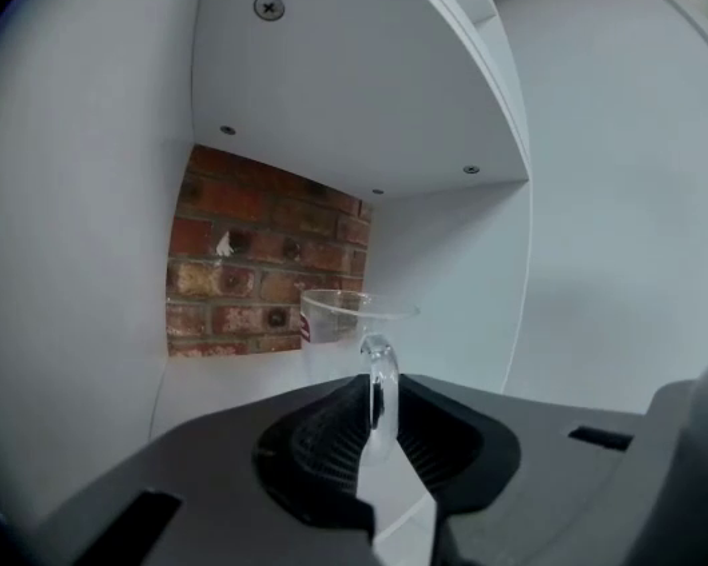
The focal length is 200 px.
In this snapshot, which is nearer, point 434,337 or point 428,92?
point 428,92

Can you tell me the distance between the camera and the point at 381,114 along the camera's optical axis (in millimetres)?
114

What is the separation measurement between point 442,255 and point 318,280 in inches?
9.20

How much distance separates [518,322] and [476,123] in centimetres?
17.0

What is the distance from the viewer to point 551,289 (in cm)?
14.4

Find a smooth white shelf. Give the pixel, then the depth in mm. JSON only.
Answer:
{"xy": [351, 96], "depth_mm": 102}

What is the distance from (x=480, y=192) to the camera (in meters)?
0.18

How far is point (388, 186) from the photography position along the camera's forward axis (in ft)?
0.78

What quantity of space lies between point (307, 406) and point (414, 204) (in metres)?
0.25

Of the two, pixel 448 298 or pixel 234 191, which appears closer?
pixel 448 298

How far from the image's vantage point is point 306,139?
0.523ft

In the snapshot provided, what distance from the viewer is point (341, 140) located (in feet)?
0.51

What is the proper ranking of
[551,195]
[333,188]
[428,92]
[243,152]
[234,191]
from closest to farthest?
[428,92] → [551,195] → [243,152] → [234,191] → [333,188]

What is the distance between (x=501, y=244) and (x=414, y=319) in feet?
0.44

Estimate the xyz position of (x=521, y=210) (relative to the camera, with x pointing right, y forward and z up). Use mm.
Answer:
(155, 144, 69)

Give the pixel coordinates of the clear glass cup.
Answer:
(335, 315)

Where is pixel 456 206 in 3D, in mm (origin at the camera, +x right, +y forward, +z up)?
(114, 200, 87)

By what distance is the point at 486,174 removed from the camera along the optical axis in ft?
0.50

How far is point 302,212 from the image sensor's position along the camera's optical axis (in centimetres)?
33.5
